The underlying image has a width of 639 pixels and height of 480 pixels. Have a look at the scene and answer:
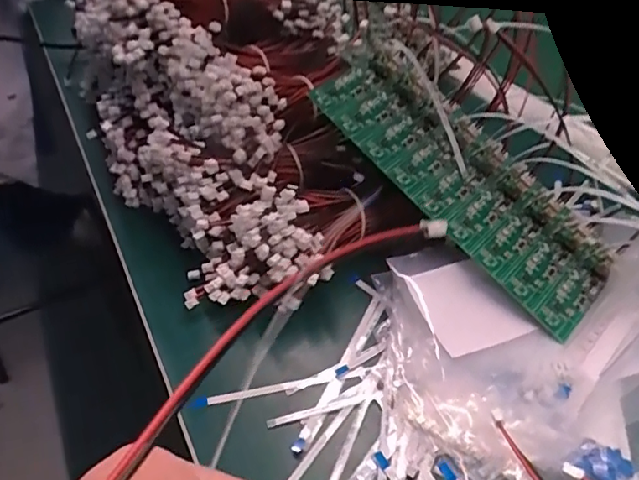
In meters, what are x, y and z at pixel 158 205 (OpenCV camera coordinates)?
(-0.114, -0.025, 0.391)

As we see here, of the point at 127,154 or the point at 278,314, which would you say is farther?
the point at 127,154

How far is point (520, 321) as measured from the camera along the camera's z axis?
287mm

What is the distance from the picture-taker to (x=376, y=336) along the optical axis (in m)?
0.310

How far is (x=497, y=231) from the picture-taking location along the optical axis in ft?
1.013

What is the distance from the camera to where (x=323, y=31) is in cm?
40.5

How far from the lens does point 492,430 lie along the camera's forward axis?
0.835ft

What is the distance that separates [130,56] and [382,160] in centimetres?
16.3

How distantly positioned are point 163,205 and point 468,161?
0.677ft

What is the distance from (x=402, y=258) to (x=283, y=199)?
0.250 feet

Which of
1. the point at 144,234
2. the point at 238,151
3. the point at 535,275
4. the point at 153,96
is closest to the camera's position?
the point at 535,275

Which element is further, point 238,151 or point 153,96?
point 153,96

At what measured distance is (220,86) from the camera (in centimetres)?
32.0

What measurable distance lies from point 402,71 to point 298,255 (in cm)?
13.3

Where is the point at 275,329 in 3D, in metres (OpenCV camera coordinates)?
(-0.026, 0.054, 0.330)

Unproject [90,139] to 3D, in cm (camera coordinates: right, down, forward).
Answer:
(-18.5, -8.1, 44.2)

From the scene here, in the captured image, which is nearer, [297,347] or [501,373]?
[501,373]

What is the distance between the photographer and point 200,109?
1.150ft

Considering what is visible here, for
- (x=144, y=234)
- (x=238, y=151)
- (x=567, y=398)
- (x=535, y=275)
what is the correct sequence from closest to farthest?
(x=567, y=398) < (x=535, y=275) < (x=238, y=151) < (x=144, y=234)

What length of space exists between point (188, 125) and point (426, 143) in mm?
158

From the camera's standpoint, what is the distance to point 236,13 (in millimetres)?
392

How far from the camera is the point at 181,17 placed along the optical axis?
335 millimetres

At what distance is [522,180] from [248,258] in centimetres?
16.9
